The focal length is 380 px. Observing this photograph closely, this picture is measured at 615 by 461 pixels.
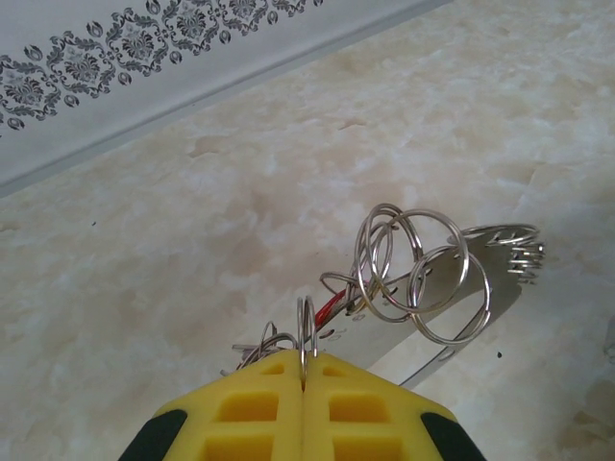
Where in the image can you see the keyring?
(413, 279)

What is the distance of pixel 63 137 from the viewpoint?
0.423m

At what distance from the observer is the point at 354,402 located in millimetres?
73

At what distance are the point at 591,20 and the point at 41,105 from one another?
0.616 m

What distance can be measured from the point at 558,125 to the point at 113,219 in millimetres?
444

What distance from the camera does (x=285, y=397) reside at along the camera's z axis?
7.0 centimetres

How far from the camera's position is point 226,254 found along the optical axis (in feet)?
1.102

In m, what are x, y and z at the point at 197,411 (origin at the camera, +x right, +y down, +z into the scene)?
(-0.018, 0.030, 0.064)

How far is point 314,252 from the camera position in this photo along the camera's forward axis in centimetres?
32.7

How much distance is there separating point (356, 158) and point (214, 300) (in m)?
0.189

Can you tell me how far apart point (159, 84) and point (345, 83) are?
0.695ft

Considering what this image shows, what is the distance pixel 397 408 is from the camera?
6.5cm

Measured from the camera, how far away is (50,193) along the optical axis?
0.394 meters

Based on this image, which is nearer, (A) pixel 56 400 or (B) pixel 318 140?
(A) pixel 56 400

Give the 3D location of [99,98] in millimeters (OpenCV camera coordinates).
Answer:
(-220, -148, 410)

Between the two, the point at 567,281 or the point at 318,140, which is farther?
the point at 318,140

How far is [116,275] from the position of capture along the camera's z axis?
0.338 m

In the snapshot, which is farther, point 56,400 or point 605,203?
point 605,203
